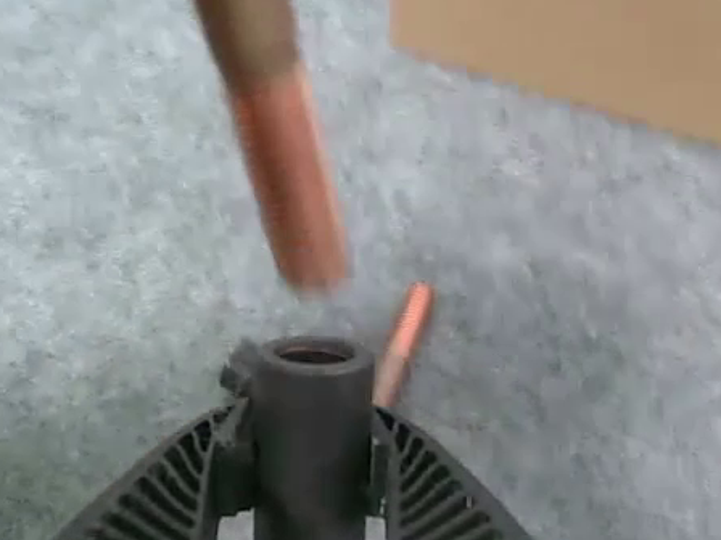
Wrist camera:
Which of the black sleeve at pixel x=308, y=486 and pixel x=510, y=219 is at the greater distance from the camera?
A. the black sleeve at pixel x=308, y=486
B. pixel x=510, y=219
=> B
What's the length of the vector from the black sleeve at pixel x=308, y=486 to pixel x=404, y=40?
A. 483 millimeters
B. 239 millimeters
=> B
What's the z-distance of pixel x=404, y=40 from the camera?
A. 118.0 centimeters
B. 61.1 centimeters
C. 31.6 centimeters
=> C
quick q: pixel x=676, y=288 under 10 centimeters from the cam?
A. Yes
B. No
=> B
